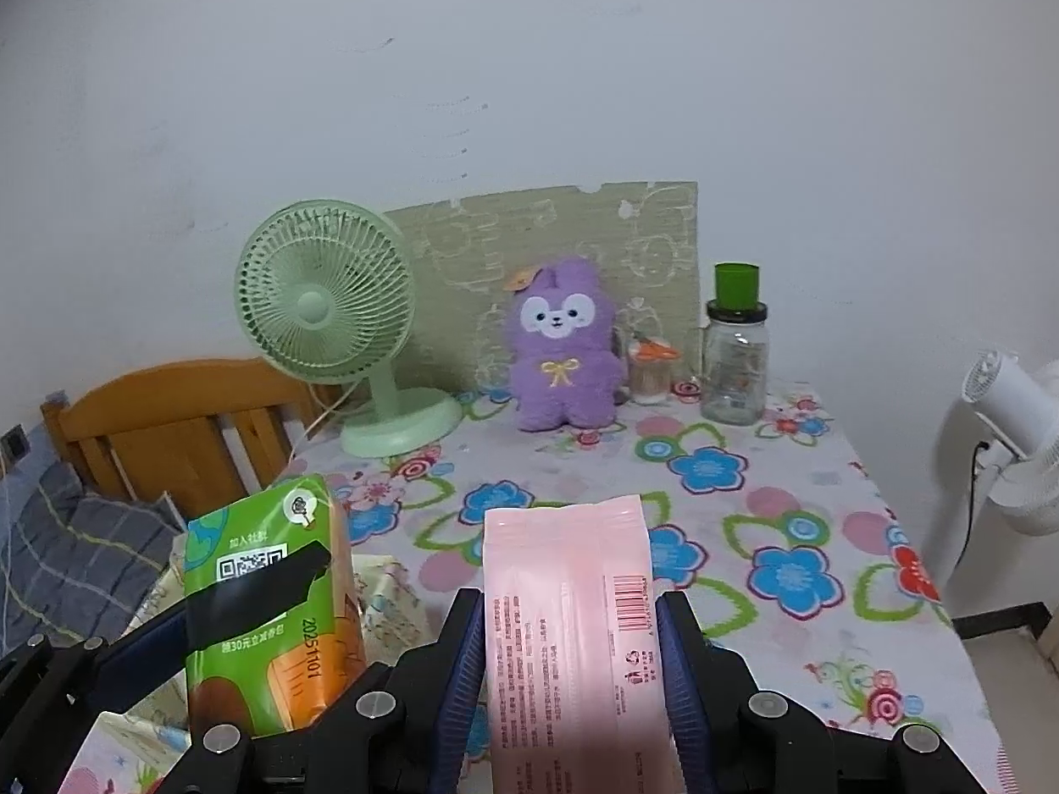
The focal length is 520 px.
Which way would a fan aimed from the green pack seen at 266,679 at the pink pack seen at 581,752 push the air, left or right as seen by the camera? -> Right
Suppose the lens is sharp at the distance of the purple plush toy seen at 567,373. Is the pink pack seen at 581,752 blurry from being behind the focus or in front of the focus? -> In front of the focus
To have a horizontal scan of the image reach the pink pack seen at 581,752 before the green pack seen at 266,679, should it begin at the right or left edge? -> Right
